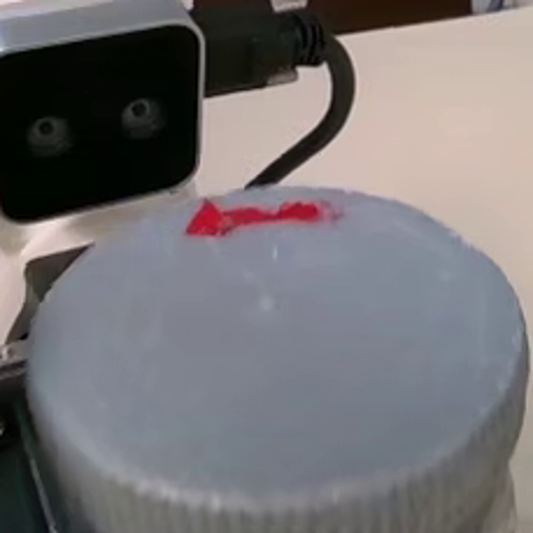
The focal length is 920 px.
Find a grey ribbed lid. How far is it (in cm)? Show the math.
Pixel: (282, 399)
Endpoints: (29, 382), (524, 382)
Size in the image = 524 - 29 = 495 px
True size ~ 4.8 cm
Depth = focal length * true size / size in the image = 920 * 4.8 / 495 = 8.9 cm
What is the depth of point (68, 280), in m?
0.104
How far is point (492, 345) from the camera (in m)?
0.087
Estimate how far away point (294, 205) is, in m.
0.109
